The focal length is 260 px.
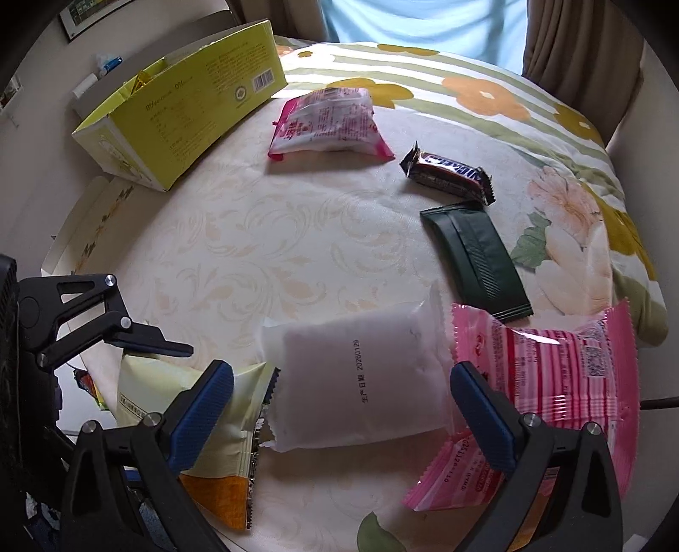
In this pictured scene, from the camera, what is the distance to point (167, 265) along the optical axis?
194 mm

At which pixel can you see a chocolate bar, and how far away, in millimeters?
(450, 174), 172 millimeters

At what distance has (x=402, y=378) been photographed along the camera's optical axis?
10.8cm

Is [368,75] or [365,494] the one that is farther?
[368,75]

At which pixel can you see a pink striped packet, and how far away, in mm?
(552, 374), 75 mm

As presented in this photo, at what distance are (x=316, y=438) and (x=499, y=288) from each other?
0.451 feet

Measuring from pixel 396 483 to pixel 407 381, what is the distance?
6.8 centimetres

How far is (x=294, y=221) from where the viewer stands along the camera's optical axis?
0.191 meters

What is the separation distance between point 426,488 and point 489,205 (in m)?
0.197

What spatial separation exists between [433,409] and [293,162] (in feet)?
0.736

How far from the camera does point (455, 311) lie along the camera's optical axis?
12.7 centimetres

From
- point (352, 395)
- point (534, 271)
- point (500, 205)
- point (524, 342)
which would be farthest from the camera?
point (500, 205)

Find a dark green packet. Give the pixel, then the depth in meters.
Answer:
(475, 259), 0.153 meters

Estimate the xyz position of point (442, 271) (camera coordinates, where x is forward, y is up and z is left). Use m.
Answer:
(0.161, 0.012, -0.067)

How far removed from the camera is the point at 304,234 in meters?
0.185

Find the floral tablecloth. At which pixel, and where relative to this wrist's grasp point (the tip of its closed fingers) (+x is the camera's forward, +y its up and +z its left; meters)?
[255, 238], offset (0.061, 0.076, 0.066)

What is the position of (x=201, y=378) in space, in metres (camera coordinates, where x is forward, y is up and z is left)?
(0.090, -0.035, 0.056)

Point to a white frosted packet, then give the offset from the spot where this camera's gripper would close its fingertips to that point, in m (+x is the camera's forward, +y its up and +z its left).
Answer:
(357,382), offset (-0.019, -0.004, -0.007)

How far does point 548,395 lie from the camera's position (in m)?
0.071

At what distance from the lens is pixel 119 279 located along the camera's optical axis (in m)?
0.201

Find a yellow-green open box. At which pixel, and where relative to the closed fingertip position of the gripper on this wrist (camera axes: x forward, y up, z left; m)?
(191,106), offset (0.059, 0.229, 0.156)

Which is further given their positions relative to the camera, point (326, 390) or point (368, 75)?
point (368, 75)

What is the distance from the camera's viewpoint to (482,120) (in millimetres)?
491
